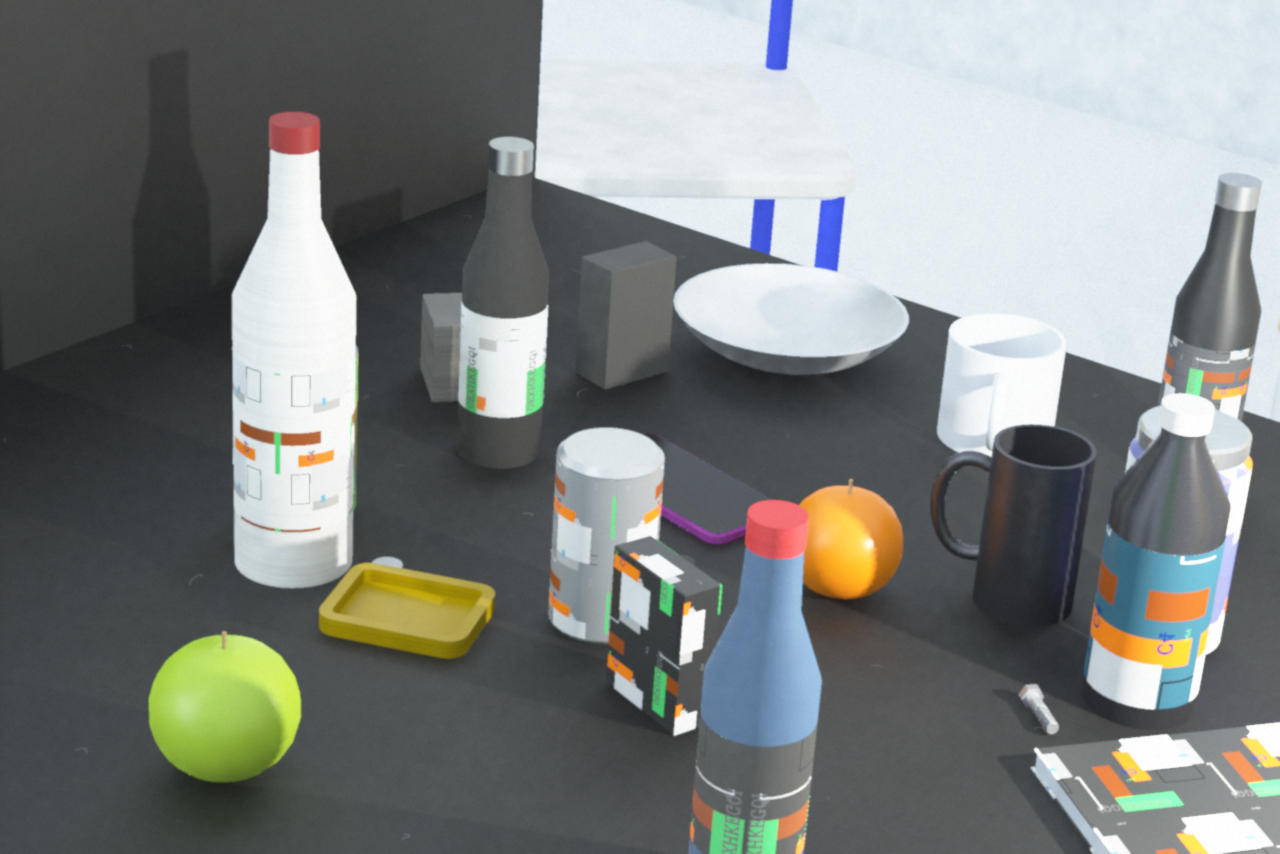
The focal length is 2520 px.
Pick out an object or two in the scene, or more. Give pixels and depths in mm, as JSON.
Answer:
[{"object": "bottle", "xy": [759, 702], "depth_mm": 1255}]

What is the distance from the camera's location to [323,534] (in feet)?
5.257

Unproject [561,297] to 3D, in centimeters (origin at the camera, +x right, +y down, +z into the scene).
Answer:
(-6.4, -10.6, 206.9)

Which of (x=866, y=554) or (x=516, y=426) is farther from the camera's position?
(x=516, y=426)

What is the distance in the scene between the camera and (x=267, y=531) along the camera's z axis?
1.595 meters

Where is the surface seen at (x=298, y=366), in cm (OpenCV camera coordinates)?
(-20.9, -3.7, 154.4)

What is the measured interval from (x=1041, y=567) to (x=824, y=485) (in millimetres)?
227

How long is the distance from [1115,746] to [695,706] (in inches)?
9.72

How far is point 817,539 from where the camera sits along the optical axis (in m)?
1.606

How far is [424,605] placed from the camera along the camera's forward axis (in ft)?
5.232

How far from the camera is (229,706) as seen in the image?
1.367m

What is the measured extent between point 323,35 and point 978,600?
0.760 meters

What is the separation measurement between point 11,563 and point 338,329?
27.2cm

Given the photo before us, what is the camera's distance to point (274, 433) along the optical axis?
156.4 centimetres

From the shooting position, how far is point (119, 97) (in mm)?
1886

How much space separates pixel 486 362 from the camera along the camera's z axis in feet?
5.734

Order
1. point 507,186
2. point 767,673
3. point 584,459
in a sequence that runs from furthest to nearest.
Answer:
point 507,186, point 584,459, point 767,673

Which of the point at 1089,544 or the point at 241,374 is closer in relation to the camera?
the point at 241,374
